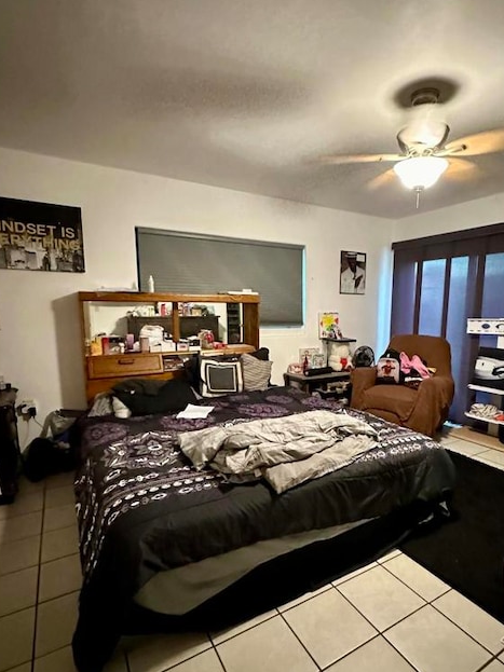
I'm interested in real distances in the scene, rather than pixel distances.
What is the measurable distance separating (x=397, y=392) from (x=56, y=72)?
3312 millimetres

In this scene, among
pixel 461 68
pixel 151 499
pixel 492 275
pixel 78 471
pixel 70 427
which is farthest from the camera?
pixel 492 275

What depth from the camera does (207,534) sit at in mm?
1386

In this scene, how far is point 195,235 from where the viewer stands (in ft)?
12.0

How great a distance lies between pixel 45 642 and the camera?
1467 mm

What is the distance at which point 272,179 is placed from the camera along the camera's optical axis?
11.3 ft

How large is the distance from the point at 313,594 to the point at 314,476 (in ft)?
1.85

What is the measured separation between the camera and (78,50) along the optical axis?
1.87 meters

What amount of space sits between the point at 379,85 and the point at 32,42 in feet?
5.31

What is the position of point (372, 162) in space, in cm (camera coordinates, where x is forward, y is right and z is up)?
(295, 98, 135)

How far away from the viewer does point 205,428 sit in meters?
2.33

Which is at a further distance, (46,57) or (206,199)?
(206,199)

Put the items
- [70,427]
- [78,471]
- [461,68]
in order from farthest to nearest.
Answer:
[70,427]
[78,471]
[461,68]

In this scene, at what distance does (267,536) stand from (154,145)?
2.67 m

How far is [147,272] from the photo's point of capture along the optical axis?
349cm

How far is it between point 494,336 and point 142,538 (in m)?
3.81

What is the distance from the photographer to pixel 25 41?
1.84 metres

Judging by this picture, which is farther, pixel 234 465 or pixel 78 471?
pixel 78 471

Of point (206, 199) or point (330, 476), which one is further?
point (206, 199)

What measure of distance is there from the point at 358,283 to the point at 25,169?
3441 mm

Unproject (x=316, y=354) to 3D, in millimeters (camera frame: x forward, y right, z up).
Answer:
(4319, 797, -240)

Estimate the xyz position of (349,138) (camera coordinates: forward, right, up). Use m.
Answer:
(2.57, 0.68, 1.33)

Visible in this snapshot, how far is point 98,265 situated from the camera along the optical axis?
3.33 meters
